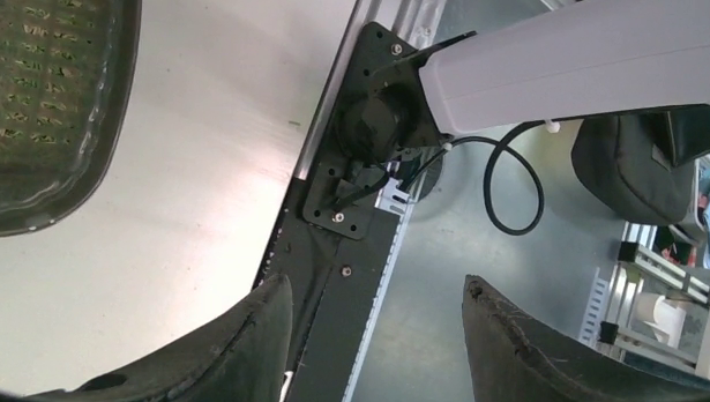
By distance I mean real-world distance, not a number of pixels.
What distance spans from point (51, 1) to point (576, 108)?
0.973ft

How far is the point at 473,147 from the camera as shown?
55.5 cm

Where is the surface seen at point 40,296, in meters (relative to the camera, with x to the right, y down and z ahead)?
(-0.220, 0.067, 0.355)

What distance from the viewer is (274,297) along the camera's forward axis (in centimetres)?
12.2

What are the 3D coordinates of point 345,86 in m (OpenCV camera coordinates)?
(-0.008, -0.106, 0.466)

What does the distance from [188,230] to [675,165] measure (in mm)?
597

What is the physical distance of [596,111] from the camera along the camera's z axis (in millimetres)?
239

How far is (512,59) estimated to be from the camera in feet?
0.867

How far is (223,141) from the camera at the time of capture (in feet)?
1.371

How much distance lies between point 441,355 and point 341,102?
0.293m

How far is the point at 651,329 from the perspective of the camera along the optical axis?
75.0cm

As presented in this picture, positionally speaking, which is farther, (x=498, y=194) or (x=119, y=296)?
(x=498, y=194)

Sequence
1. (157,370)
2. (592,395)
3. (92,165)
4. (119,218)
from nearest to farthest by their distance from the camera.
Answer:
1. (592,395)
2. (157,370)
3. (92,165)
4. (119,218)

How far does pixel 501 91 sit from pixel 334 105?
21.1 centimetres

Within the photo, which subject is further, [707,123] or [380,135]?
[707,123]

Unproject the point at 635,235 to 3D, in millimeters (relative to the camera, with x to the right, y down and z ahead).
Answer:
(414, 50, 705)

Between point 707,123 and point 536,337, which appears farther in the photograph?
point 707,123

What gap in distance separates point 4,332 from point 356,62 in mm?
348

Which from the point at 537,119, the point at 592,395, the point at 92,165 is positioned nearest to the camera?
the point at 592,395

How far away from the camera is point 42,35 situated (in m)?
0.295

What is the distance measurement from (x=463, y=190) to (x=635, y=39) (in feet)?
1.139

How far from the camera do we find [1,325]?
34.5cm

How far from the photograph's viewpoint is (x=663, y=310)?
76.6 cm
